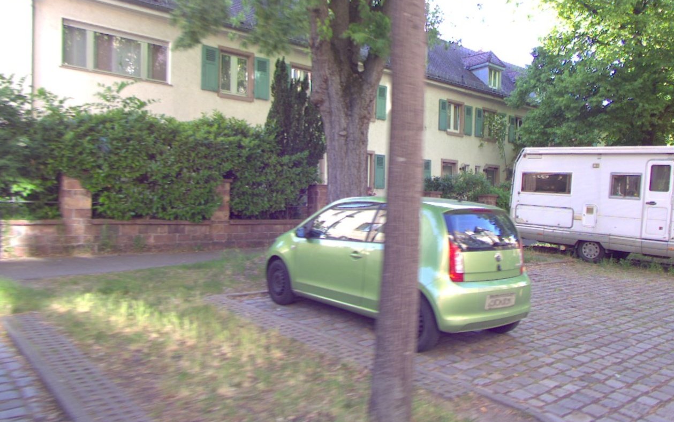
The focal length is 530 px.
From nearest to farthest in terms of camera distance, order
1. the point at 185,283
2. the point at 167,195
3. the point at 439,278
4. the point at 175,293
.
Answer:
the point at 439,278
the point at 175,293
the point at 185,283
the point at 167,195

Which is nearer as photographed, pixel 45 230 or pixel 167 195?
pixel 45 230

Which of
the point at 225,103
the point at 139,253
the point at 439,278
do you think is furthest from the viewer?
the point at 225,103

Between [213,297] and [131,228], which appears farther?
[131,228]

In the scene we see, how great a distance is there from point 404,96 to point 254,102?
15692 millimetres

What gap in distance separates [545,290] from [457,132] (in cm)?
1687

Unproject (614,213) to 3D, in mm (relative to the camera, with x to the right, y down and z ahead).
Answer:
(6858, 64, 13056)

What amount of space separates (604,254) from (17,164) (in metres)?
13.3

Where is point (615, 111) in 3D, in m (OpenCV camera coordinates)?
(9.97, -3.44, 18.91)

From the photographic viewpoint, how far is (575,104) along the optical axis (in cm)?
1985

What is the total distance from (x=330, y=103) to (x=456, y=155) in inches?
608

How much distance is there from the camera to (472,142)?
1014 inches

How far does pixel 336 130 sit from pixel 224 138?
3504 mm

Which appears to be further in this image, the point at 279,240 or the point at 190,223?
the point at 190,223

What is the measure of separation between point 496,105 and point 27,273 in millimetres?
23351

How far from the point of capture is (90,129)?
36.5 feet

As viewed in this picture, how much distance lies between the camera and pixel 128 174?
37.1 ft

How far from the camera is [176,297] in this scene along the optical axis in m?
6.67

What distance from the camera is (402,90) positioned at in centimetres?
289

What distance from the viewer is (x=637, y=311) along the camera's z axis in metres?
7.34

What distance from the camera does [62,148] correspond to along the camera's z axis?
34.9 ft

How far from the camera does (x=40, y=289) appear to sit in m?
6.76

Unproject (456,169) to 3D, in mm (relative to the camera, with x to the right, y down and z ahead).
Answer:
(5664, -1906, 25092)
